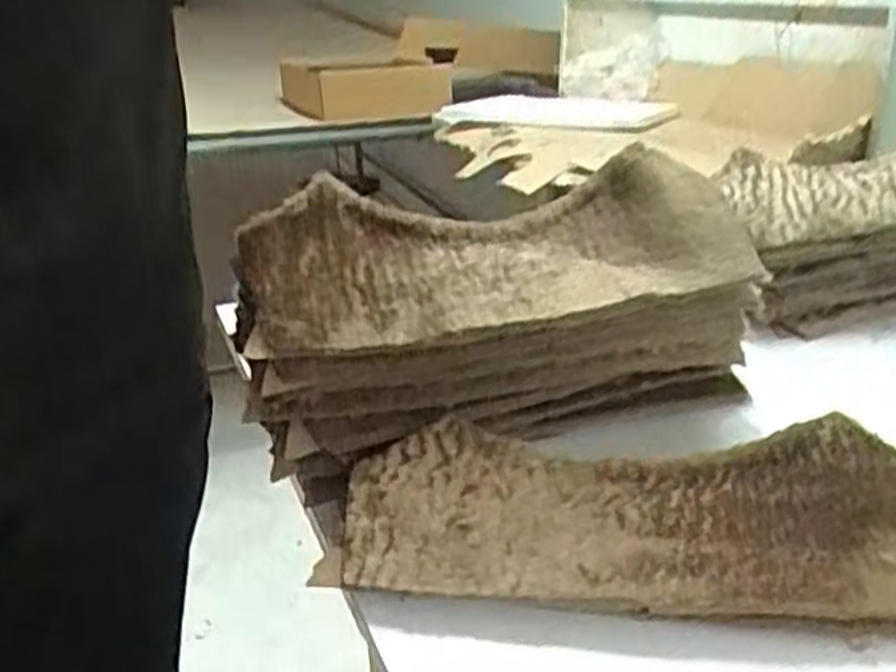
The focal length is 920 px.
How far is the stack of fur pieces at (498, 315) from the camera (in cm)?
63.5
